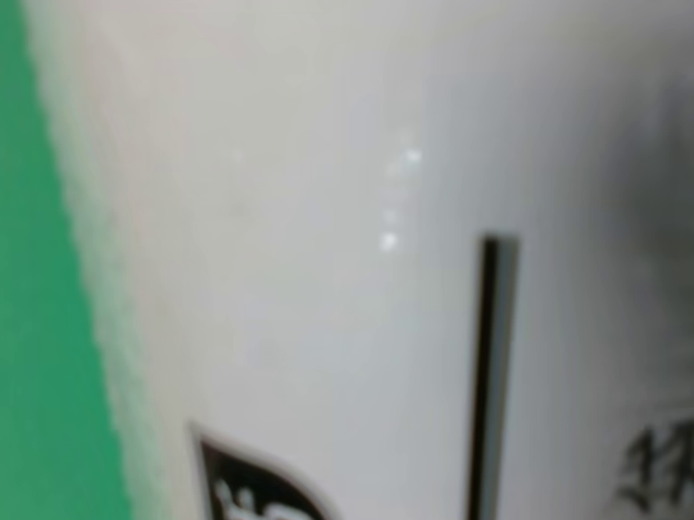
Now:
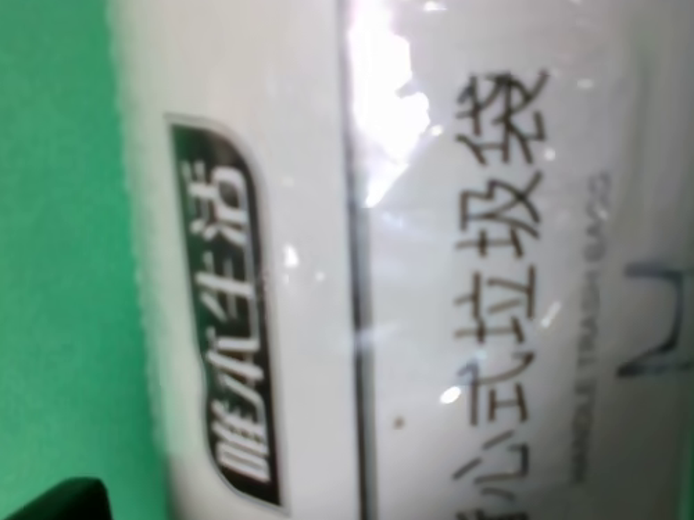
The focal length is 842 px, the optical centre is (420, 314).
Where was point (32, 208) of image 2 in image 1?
out of view
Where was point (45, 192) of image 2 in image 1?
out of view
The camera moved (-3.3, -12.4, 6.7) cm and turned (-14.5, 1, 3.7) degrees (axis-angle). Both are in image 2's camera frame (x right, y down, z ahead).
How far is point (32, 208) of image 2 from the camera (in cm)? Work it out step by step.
Match in image 1: out of view, so can't triangulate
Estimated depth ≈ 11.9 cm
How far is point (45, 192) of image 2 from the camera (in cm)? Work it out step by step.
Match in image 1: out of view, so can't triangulate
Estimated depth ≈ 11.8 cm
